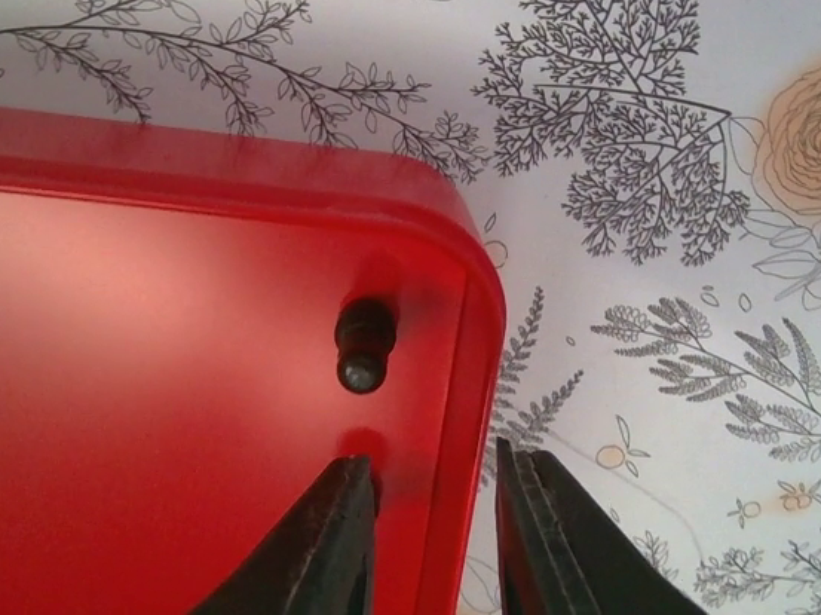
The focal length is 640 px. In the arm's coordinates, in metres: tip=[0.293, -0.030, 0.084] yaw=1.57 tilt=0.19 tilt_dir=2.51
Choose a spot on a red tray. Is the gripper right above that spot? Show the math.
Red tray: pixel (80, 410)
Spot straight below the gripper: (422, 325)
Offset right in the image ~ -0.088 m
Offset up in the image ~ -0.021 m
Image right, in the arm's axes = (cos(yaw), sin(yaw)) = (cos(1.57), sin(1.57)) = (0.001, 1.000)
Image up, in the arm's axes = (-sin(yaw), cos(yaw)) = (-1.000, 0.001)
Move = offset right * image right + offset up * image up = -0.088 * (0.001, 1.000) + (-0.021) * (-1.000, 0.001) = (0.021, -0.088) m
Goal = tip + move = (0.293, -0.030) + (0.021, -0.088) = (0.314, -0.118) m
Distance to move = sqrt(0.021**2 + (-0.088)**2) = 0.090 m
Lined up (within 0.02 m)? 0.090 >= 0.02, so no
